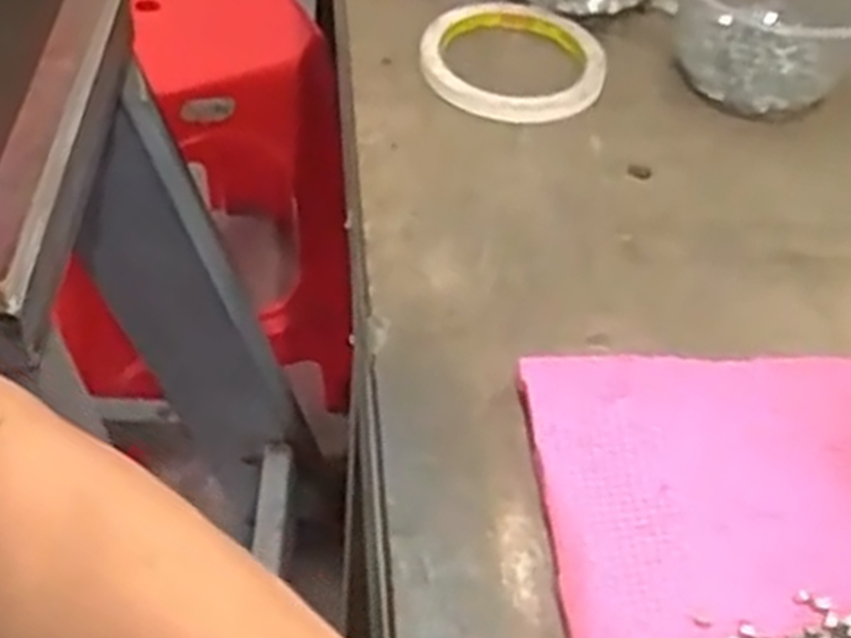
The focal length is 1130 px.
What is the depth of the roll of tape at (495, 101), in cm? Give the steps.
Edges: (419, 48), (605, 80)
True size ≈ 10.2 cm
Size in the image = √((605 - 419)² + (80 - 48)²) = 189 px
Distance from the camera = focal length × true size / size in the image = 1130 × 10.2 / 189 = 61.0 cm
